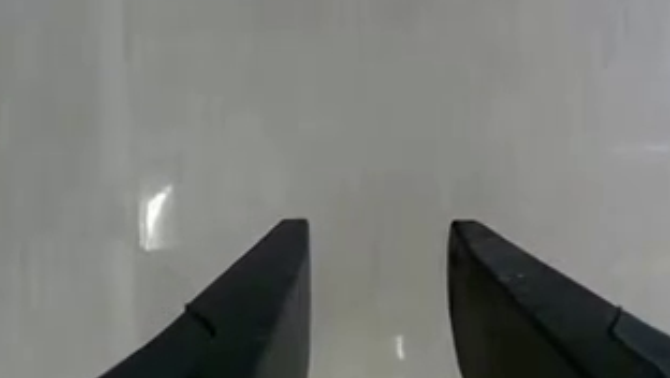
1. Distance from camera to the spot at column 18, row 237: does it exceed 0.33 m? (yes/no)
No.
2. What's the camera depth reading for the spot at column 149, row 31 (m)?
0.264 m.
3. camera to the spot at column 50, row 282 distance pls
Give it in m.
0.254 m.
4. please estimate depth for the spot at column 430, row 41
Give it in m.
0.275 m.
